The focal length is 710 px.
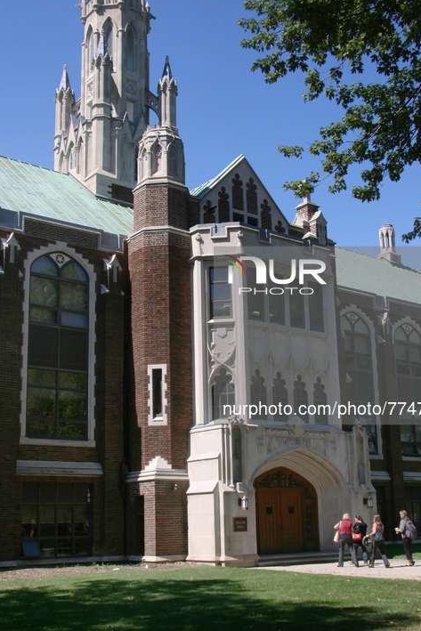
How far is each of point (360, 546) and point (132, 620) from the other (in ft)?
38.3

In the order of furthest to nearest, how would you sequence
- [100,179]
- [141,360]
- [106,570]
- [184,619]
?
[100,179], [141,360], [106,570], [184,619]

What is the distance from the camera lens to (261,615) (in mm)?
10592

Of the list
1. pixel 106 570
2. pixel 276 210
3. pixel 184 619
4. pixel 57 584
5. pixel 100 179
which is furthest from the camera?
pixel 100 179

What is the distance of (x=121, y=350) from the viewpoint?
24196mm

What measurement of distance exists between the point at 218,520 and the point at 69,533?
478 cm

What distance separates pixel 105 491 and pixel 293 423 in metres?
6.44

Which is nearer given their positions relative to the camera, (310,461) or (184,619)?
(184,619)

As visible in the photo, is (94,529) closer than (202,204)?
Yes

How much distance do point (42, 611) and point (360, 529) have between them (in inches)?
446

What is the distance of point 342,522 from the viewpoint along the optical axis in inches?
793

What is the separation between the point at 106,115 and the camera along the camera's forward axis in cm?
4007

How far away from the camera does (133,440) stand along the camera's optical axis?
23.3 metres

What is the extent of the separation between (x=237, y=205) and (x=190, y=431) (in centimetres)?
958

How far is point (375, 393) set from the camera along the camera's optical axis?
31906mm

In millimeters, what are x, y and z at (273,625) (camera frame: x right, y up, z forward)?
(879, -4311, 9822)

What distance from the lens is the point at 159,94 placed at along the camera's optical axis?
38.7 m

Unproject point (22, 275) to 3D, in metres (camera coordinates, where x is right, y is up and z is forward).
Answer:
(-5.91, 1.26, 22.57)

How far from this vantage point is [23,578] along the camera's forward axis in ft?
54.5

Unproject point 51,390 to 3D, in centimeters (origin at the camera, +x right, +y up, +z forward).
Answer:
(-506, -238, 2268)

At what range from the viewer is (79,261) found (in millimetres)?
24198

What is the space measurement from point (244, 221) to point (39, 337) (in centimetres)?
952

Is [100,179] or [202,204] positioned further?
[100,179]
